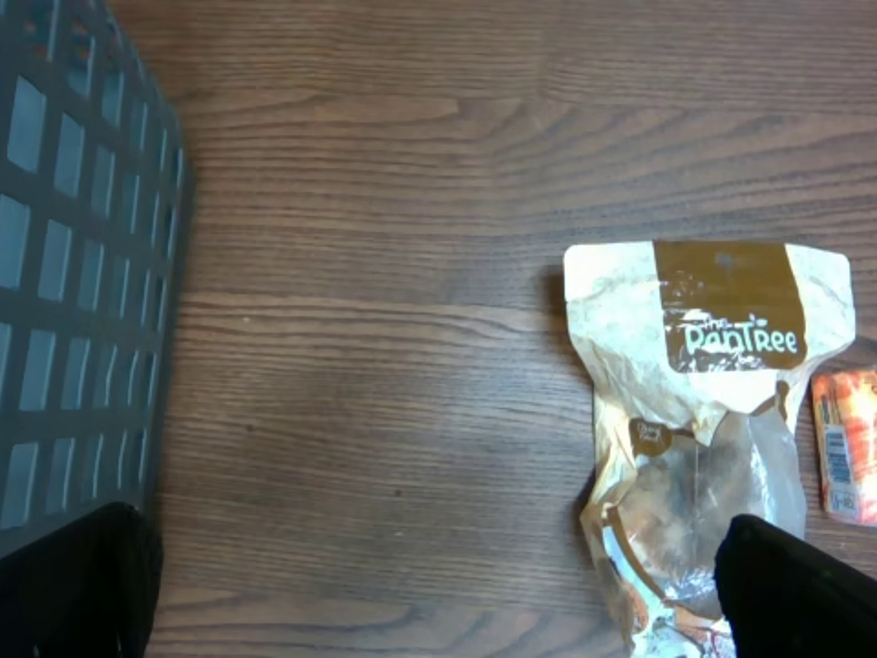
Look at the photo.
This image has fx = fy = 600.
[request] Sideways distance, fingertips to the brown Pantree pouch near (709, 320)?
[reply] Something like 12.8 centimetres right.
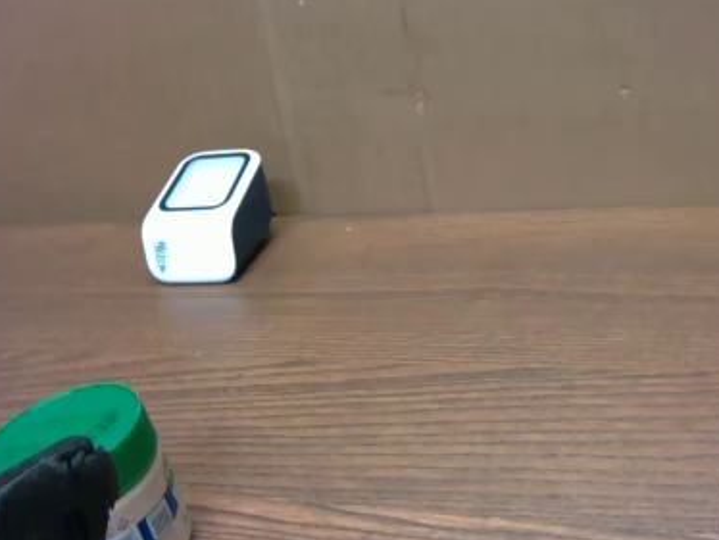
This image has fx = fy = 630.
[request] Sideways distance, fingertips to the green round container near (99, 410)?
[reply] Something like 15.0 centimetres left.
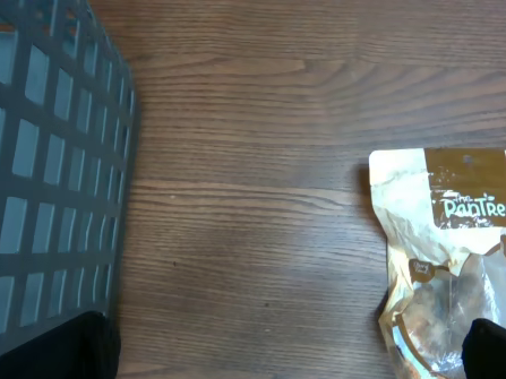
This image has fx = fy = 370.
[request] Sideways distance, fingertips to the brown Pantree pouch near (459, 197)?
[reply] Something like 12.8 centimetres right.
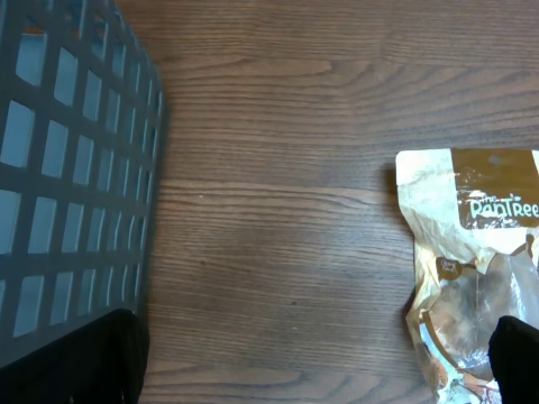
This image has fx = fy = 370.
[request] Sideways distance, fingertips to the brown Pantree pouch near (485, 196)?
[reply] Something like 12.8 centimetres right.
